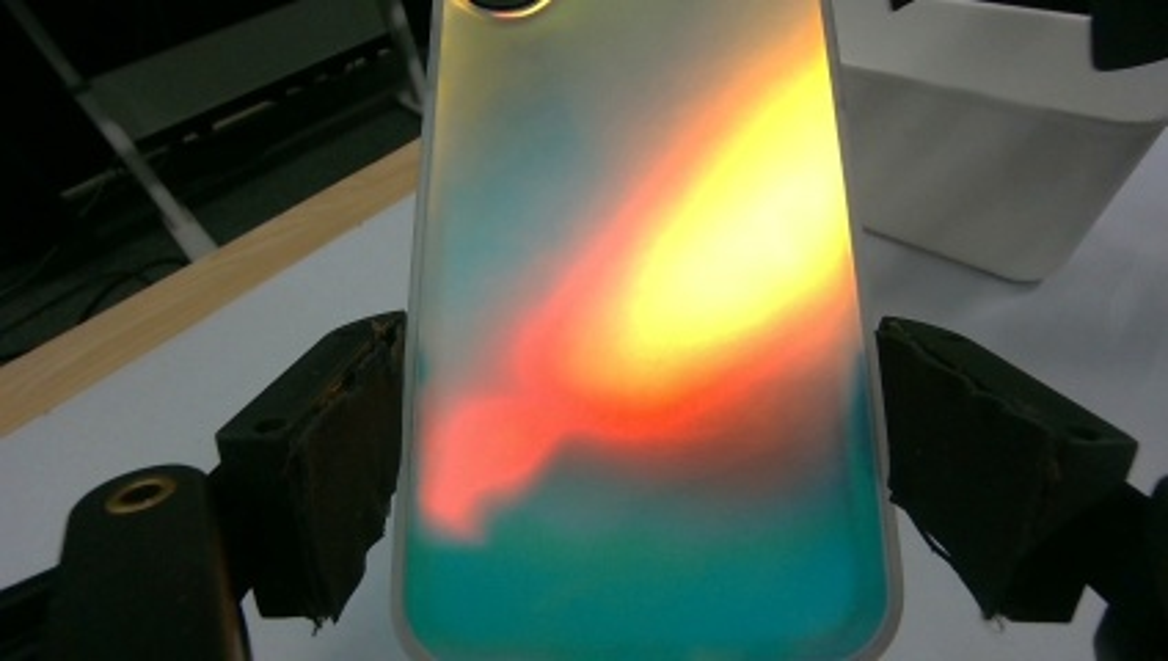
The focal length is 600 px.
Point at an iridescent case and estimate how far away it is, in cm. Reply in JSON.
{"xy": [643, 494], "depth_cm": 8.1}
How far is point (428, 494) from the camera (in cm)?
8.0
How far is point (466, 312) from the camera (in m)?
0.085
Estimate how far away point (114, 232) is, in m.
1.581
